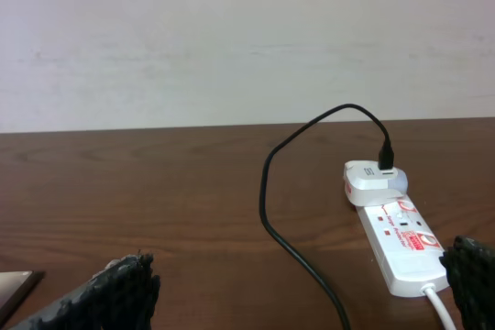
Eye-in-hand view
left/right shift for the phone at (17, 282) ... 25 cm left
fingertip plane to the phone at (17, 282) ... 13 cm
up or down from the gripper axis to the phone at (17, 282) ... down
